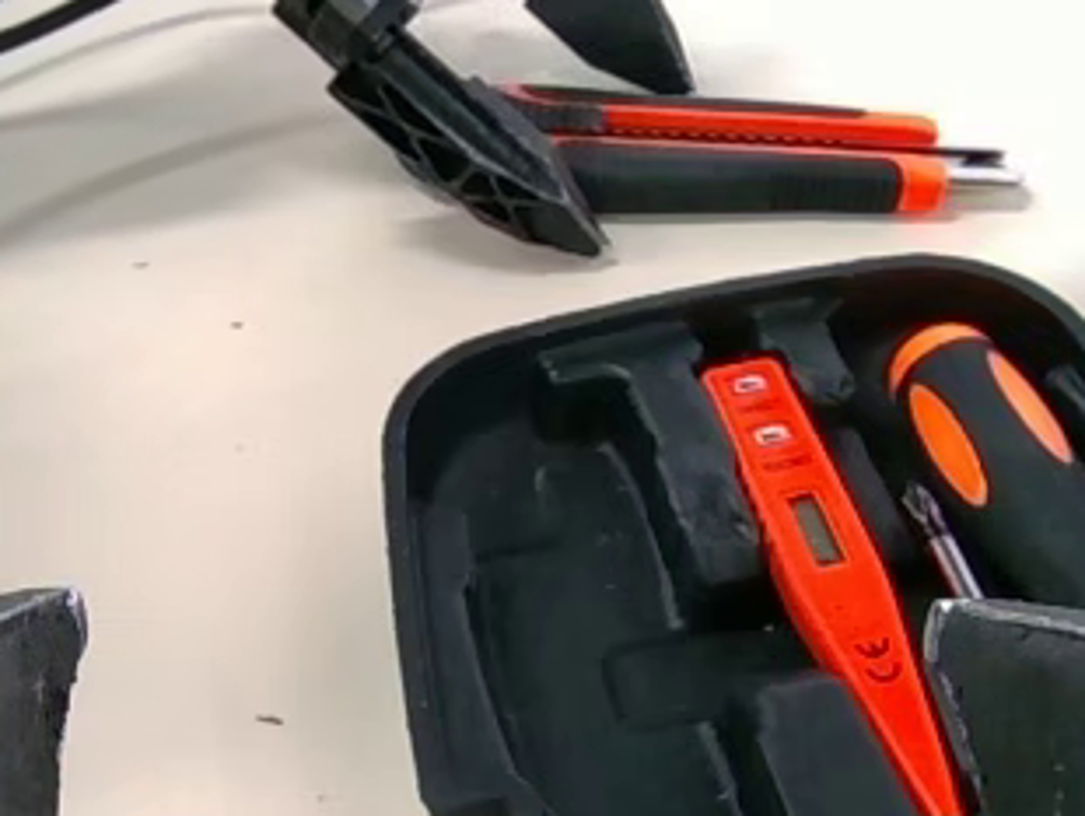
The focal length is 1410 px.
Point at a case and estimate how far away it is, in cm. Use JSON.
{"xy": [670, 810], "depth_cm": 23.1}
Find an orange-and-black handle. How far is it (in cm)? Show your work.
Position in the image: (1013, 488)
Edges: (952, 524), (1074, 456)
Size in pixels = √((1074 - 952)² + (524 - 456)²) = 140 px
Actual size ≈ 2.4 cm
Depth = focal length · actual size / size in pixels = 1410 · 2.4 / 140 = 24.2 cm
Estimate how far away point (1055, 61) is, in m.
0.371
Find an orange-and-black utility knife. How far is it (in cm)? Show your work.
Position in the image: (649, 155)
Edges: (557, 147), (1018, 180)
Size in pixels = √((1018 - 557)² + (180 - 147)²) = 462 px
Actual size ≈ 11.0 cm
Depth = focal length · actual size / size in pixels = 1410 · 11.0 / 462 = 33.6 cm
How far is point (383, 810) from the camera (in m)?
0.244
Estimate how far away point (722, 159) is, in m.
0.335
